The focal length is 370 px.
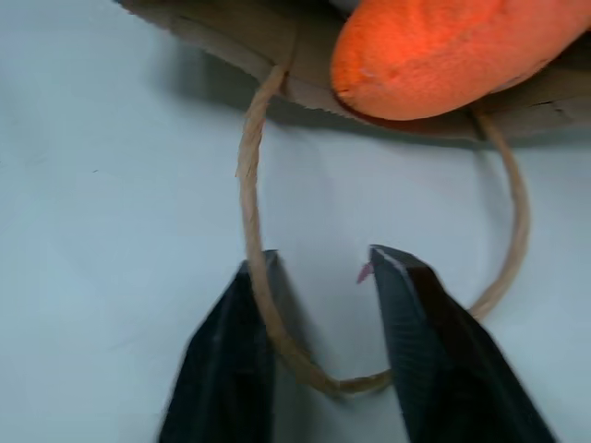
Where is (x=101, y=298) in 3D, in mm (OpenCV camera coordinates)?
(-53, 21, 102)

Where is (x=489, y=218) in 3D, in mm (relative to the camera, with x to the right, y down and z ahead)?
(66, -1, 121)

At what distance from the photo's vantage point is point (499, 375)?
0.202 feet

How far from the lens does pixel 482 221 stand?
0.120 m

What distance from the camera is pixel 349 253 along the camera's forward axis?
11.3 cm

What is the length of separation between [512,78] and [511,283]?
6.0cm

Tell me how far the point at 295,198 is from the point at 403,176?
0.131 ft

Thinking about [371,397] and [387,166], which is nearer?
[371,397]

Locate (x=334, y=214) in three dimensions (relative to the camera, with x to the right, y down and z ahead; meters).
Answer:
(0.014, -0.003, 0.120)

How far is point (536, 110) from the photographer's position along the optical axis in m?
0.130

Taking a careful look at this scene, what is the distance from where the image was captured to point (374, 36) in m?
0.104

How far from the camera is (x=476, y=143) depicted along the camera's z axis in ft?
0.446

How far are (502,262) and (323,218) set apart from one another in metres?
0.057

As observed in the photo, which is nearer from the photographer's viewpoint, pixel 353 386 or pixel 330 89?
pixel 353 386

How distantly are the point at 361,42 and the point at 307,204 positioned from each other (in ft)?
0.168

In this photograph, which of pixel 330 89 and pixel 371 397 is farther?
pixel 330 89

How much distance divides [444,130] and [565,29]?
0.147 ft

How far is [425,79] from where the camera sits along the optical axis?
0.336 ft

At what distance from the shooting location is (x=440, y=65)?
10.0 cm

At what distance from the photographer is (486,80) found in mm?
104

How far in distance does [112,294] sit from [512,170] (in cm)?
13.6
